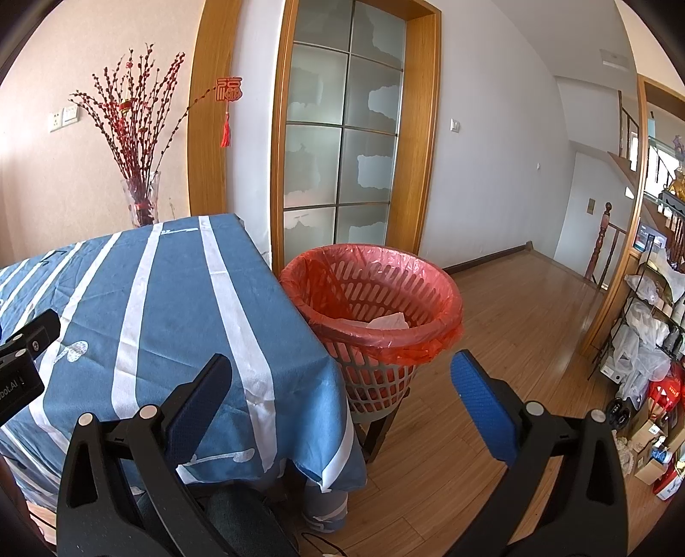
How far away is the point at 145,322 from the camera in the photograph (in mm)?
244

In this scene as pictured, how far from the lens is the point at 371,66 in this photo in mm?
1271

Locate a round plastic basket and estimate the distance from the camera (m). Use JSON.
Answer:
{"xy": [377, 386], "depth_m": 0.368}

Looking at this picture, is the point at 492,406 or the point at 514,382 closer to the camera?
the point at 492,406

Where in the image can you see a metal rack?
(644,267)

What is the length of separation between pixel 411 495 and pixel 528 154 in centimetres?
319.9

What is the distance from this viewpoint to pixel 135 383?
6.70 inches

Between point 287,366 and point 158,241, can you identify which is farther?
point 158,241

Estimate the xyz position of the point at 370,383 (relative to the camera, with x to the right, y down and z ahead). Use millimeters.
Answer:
(41, 152, 363)

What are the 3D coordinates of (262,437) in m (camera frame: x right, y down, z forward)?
(-0.091, 0.183, 0.256)

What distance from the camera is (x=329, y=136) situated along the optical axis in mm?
1392

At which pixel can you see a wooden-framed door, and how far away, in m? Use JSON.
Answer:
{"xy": [343, 142], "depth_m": 1.454}

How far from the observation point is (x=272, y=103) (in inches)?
35.55

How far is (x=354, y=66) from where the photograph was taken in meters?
1.224

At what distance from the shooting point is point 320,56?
1104 mm

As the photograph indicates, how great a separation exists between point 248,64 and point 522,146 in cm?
267.1

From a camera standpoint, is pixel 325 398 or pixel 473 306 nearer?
pixel 325 398

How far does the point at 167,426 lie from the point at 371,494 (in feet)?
2.999

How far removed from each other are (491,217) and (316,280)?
2.316 meters

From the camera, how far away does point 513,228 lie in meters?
2.578
